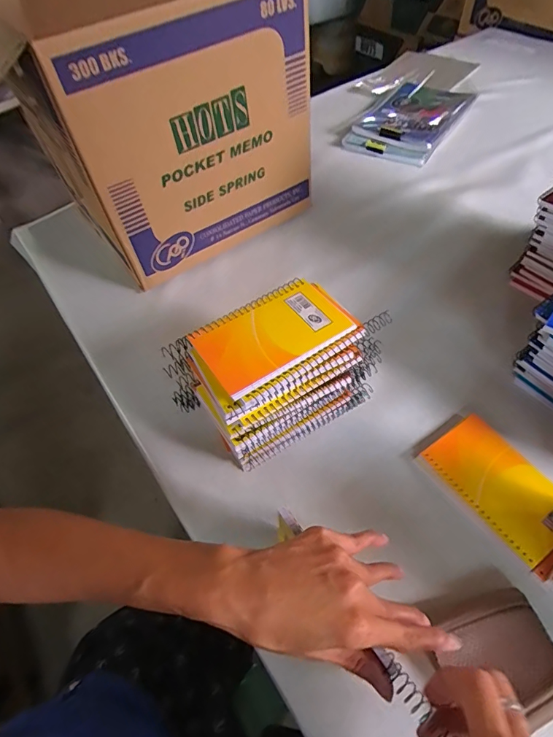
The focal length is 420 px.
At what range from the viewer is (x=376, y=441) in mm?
449

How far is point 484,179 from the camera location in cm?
72.4

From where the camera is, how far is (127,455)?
143.0cm

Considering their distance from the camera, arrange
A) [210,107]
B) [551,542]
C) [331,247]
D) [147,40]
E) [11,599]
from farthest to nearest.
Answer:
[331,247], [210,107], [147,40], [551,542], [11,599]

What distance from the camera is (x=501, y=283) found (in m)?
0.57

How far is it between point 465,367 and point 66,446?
4.468 ft

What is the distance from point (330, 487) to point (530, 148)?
0.72 m

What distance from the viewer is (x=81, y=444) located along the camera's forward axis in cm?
144.5

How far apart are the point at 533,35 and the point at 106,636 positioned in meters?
1.65

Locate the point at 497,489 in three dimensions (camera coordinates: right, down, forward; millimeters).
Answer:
(210, 115, 402)

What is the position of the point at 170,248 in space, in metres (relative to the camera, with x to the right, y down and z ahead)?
(-0.144, -0.163, 0.573)

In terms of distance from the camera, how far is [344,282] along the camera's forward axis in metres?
0.59

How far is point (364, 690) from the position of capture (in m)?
0.32

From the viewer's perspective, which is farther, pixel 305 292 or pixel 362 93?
pixel 362 93

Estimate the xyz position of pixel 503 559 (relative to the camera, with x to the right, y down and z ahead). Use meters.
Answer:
(0.201, 0.168, 0.373)

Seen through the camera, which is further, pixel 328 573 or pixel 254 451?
pixel 254 451

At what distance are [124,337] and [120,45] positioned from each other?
1.027ft

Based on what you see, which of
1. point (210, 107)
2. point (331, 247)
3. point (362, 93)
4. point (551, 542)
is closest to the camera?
point (551, 542)

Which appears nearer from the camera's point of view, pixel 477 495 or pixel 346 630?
pixel 346 630

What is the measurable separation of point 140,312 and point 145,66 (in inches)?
11.03

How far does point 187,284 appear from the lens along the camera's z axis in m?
0.61

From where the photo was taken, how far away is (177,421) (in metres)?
0.48

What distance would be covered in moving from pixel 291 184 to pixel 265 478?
43.0cm
